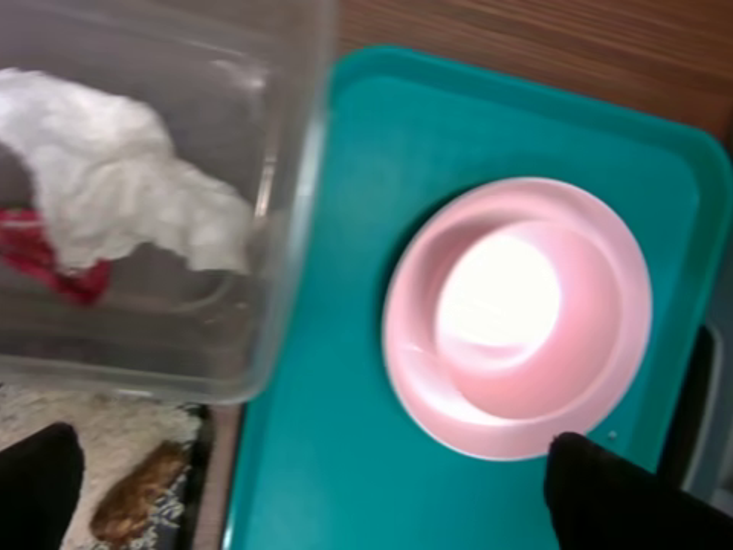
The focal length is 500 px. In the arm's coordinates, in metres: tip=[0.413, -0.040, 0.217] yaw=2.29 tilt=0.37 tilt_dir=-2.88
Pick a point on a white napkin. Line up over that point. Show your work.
White napkin: pixel (122, 197)
Going straight down, the gripper lands at: (266, 321)
Gap right in the image ≈ -0.070 m
Gap up in the image ≈ 0.053 m
Image right, in the arm's axes = (cos(yaw), sin(yaw)) = (cos(2.29), sin(2.29)) = (-0.659, 0.752)
Image up, in the arm's axes = (-sin(yaw), cos(yaw)) = (-0.752, -0.659)
Move = gap right × image right + gap up × image up = -0.070 × (-0.659, 0.752) + 0.053 × (-0.752, -0.659) = (0.006, -0.088) m
New position = tip + move = (0.413, -0.040) + (0.006, -0.088) = (0.419, -0.128) m
Length of the move = √(0.006² + (-0.088)²) = 0.088 m
Lined up before moving (within 0.02 m)? 0.088 ≥ 0.02, so no
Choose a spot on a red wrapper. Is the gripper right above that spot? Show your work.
Red wrapper: pixel (0, 229)
Going straight down, the gripper lands at: (266, 321)
Gap right in the image ≈ -0.130 m
Gap up in the image ≈ 0.037 m
Image right, in the arm's axes = (cos(yaw), sin(yaw)) = (cos(2.29), sin(2.29)) = (-0.659, 0.752)
Image up, in the arm's axes = (-sin(yaw), cos(yaw)) = (-0.752, -0.659)
Move = gap right × image right + gap up × image up = -0.130 × (-0.659, 0.752) + 0.037 × (-0.752, -0.659) = (0.058, -0.122) m
New position = tip + move = (0.413, -0.040) + (0.058, -0.122) = (0.471, -0.162) m
Length of the move = √(0.058² + (-0.122)²) = 0.135 m
Lined up (within 0.02 m)? 0.135 ≥ 0.02, so no
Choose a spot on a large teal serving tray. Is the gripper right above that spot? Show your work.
Large teal serving tray: pixel (350, 483)
Going straight down, the gripper lands at: (266, 321)
Gap right in the image ≈ 0.065 m
Gap up in the image ≈ -0.138 m
Image right, in the arm's axes = (cos(yaw), sin(yaw)) = (cos(2.29), sin(2.29)) = (-0.659, 0.752)
Image up, in the arm's axes = (-sin(yaw), cos(yaw)) = (-0.752, -0.659)
Move = gap right × image right + gap up × image up = 0.065 × (-0.659, 0.752) + (-0.138) × (-0.752, -0.659) = (0.061, 0.140) m
New position = tip + move = (0.413, -0.040) + (0.061, 0.140) = (0.474, 0.100) m
Length of the move = √(0.061² + 0.140²) = 0.153 m
Lined up (within 0.02 m)? 0.153 ≥ 0.02, so no
